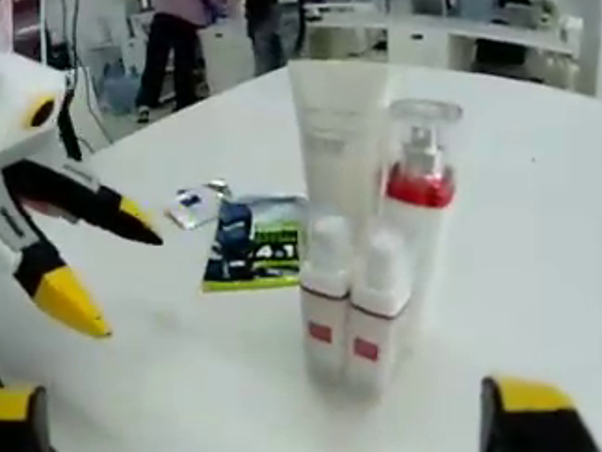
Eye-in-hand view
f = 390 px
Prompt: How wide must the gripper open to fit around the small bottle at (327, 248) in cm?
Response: 2.5 centimetres.

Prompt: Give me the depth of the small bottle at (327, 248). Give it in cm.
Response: 19.0 centimetres.

